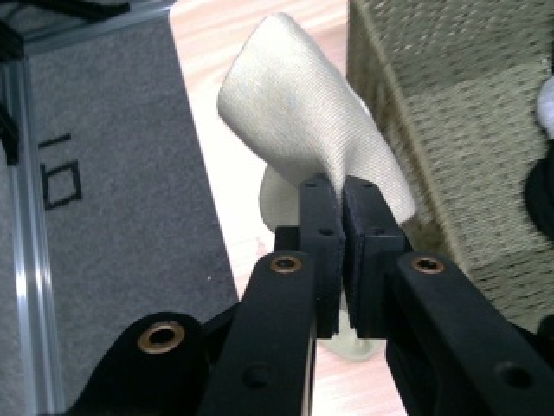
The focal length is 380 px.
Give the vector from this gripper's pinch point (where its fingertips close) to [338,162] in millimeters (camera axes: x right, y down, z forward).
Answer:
(1, -17, 13)

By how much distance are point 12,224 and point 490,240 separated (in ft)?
3.913

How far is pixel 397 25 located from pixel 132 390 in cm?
33.2

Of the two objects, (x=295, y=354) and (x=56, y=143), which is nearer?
(x=295, y=354)

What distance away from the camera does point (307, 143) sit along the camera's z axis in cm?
12.7

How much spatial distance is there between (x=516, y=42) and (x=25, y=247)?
118.9cm

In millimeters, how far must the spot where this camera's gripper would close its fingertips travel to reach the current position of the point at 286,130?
39

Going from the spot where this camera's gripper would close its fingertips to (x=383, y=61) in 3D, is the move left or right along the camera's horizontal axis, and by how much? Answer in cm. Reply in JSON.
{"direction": "right", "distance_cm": 5.0}

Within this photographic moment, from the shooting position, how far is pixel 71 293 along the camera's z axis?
3.371ft

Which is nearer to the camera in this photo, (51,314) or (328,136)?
(328,136)

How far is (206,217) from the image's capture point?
3.350 feet

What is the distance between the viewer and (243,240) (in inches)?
13.68

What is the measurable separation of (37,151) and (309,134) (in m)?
1.243

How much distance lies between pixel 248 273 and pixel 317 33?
0.821 feet

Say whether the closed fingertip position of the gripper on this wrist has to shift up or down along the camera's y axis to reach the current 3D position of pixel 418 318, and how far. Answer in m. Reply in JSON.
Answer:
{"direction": "down", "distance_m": 0.017}

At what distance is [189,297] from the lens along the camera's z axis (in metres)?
0.980

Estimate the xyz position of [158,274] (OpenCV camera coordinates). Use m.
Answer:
(-0.305, 0.173, 1.005)

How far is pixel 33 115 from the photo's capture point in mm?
1177

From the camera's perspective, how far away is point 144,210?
105.2 cm

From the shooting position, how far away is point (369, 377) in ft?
0.996

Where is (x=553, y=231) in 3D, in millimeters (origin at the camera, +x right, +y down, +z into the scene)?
(232, 20, 295)

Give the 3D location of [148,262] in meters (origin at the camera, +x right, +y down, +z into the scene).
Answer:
(-0.335, 0.143, 1.017)

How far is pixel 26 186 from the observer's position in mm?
1114

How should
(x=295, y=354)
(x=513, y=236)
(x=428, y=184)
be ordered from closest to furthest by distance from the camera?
1. (x=295, y=354)
2. (x=428, y=184)
3. (x=513, y=236)

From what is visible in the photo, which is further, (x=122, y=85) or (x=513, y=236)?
(x=122, y=85)

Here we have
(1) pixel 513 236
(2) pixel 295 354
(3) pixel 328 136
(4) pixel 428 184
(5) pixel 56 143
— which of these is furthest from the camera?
(5) pixel 56 143

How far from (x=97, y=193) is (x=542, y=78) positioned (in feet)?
3.483
